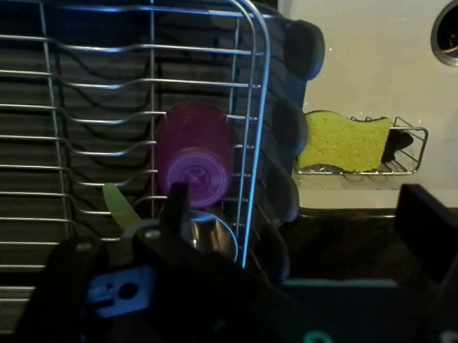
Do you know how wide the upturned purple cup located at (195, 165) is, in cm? Around 6.5 cm
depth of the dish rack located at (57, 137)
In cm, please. Around 37.3 cm
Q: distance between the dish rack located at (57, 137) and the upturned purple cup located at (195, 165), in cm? Around 16.4 cm
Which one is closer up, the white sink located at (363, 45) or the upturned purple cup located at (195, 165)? The upturned purple cup
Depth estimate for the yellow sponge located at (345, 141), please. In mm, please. Around 500 mm
